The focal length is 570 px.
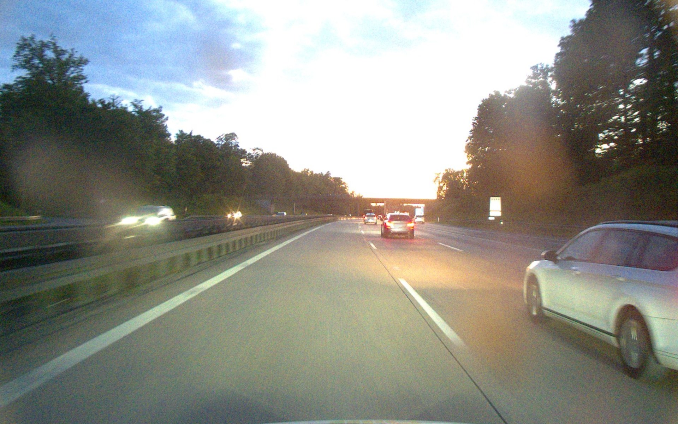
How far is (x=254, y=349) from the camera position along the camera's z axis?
6213 millimetres

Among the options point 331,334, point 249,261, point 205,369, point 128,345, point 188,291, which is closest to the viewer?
point 205,369

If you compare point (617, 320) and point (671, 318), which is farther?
point (617, 320)

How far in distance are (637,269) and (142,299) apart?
7.42 m

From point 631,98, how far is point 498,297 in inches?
1989

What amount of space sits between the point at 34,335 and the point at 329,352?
364cm

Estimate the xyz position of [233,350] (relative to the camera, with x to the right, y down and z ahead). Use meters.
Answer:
(-1.19, 1.45, 6.11)

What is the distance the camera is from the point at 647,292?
5.27 metres

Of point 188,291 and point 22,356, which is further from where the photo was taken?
point 188,291

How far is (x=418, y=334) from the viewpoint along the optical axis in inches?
281

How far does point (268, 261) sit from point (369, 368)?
38.2 ft

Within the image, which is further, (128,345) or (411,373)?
(128,345)

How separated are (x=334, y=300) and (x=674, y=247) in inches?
224

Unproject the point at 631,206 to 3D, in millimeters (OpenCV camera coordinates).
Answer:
(22071, -124, 43925)

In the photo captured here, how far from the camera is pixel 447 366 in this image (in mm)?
5614

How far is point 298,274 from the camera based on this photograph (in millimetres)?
13694

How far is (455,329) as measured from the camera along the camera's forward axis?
745cm

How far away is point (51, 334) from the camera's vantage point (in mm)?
6881

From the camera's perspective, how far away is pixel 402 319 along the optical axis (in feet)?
26.5

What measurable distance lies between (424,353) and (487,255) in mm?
15224

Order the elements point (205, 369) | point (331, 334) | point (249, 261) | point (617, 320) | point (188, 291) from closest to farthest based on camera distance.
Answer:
1. point (205, 369)
2. point (617, 320)
3. point (331, 334)
4. point (188, 291)
5. point (249, 261)

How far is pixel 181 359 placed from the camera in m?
5.76

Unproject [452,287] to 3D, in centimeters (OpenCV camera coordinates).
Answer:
(220, 154, 1165)
